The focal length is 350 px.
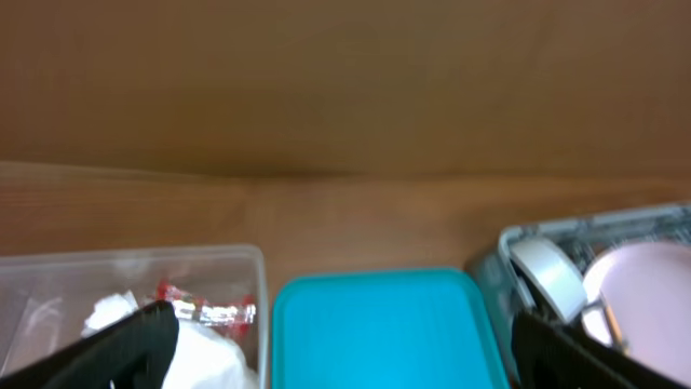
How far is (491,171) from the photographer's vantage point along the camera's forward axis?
662mm

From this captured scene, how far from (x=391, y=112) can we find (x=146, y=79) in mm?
318

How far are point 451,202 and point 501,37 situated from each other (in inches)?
11.69

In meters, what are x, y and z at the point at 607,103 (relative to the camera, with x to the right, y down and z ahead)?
(0.395, -0.141, 0.528)

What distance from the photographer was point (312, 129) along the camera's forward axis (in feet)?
1.70

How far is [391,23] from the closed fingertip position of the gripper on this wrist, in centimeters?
36.6

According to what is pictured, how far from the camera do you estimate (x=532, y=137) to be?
584 mm

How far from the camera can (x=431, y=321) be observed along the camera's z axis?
50.5 cm

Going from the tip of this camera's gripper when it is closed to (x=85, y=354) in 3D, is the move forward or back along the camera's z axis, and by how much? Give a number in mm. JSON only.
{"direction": "back", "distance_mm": 32}

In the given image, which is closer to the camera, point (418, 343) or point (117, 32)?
point (117, 32)

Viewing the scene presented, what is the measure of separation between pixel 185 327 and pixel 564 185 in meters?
0.71

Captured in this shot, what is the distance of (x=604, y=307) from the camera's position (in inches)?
19.09

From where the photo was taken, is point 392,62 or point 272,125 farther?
point 272,125

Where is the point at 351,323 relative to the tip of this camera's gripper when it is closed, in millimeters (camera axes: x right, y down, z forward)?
(6, 144, 393)

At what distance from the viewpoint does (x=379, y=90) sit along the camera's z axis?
0.46 m

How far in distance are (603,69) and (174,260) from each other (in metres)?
0.61

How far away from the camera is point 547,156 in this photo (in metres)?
0.64

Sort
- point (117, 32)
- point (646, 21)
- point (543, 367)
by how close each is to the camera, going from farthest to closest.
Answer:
point (646, 21), point (117, 32), point (543, 367)

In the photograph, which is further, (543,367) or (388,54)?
(388,54)

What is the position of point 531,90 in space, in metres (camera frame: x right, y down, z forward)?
(0.258, -0.148, 0.490)

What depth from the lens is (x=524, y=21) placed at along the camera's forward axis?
15.51 inches

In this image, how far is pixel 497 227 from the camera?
2.017 ft

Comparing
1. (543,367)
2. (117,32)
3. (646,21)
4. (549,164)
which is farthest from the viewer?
(549,164)

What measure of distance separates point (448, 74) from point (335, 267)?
315mm

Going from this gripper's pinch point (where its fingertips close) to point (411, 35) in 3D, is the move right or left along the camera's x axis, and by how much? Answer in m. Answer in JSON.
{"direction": "right", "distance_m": 0.073}

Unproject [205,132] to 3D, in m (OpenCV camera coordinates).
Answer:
(-0.207, -0.092, 0.510)

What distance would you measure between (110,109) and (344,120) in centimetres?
31.5
